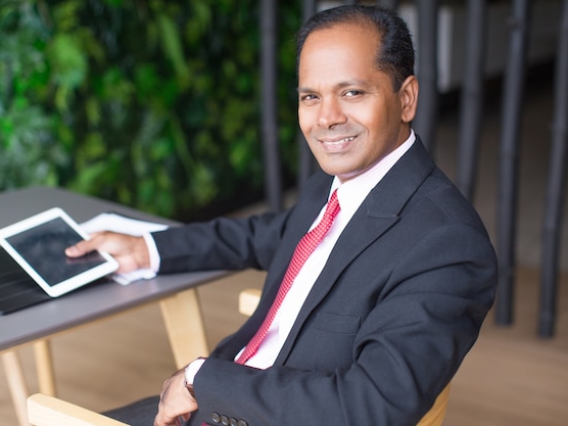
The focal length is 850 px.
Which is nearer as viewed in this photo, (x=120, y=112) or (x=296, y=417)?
(x=296, y=417)

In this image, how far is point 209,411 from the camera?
136 cm

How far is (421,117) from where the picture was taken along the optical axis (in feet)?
11.0

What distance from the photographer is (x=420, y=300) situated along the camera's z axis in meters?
1.26

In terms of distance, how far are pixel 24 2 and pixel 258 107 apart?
5.52ft

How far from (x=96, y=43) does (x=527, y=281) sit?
2303mm

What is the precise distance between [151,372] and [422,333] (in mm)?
2049

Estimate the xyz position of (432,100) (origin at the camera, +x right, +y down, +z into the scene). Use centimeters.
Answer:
(58, -44, 333)

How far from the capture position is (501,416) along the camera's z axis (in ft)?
9.10

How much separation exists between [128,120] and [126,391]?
163cm

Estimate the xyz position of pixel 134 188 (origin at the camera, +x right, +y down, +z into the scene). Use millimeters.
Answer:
(-765, -125, 4329)

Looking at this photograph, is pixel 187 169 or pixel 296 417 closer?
pixel 296 417

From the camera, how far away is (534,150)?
652 centimetres

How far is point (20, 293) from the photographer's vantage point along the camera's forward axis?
1.69m

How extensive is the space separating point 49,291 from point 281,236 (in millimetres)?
517

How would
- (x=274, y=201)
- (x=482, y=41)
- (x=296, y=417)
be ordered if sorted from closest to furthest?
1. (x=296, y=417)
2. (x=482, y=41)
3. (x=274, y=201)

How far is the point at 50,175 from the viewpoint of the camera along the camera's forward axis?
3871 millimetres

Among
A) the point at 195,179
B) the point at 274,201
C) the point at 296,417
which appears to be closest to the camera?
the point at 296,417

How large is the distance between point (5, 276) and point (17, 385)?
779mm

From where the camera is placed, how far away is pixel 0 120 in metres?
3.70

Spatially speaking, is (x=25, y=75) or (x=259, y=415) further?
(x=25, y=75)

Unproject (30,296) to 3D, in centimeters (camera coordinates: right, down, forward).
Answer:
(-50, 17, 167)

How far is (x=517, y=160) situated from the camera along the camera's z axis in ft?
10.9
